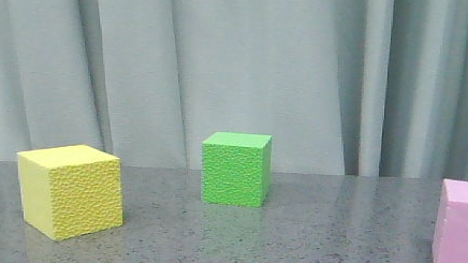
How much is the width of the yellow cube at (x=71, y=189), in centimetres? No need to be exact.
I'd put it at 8 cm.
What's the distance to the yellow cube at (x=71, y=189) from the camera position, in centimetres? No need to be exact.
It's about 41 cm away.
